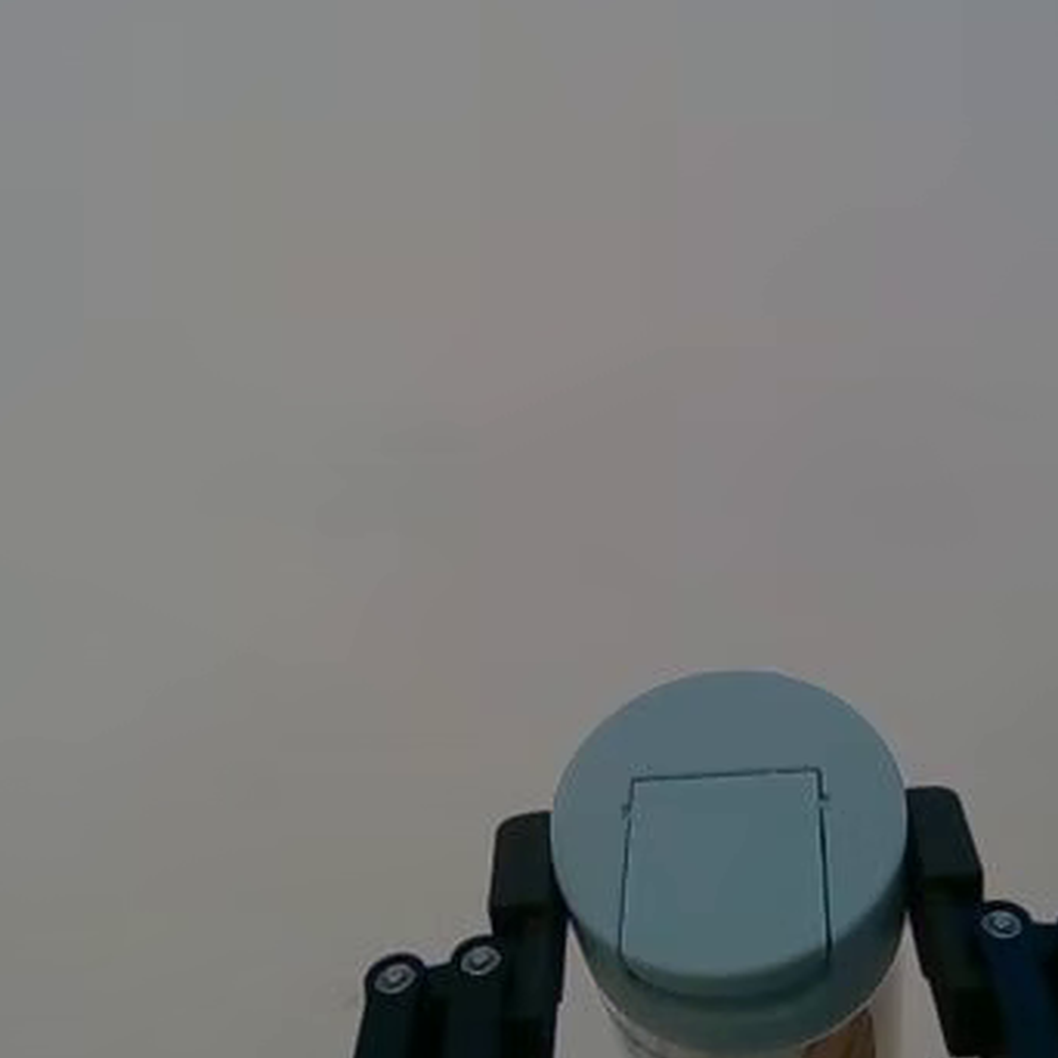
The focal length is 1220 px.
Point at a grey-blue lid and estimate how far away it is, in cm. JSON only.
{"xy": [728, 815], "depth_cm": 17.8}
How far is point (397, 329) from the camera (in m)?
0.44
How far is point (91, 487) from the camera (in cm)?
39.5
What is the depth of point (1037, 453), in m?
0.53
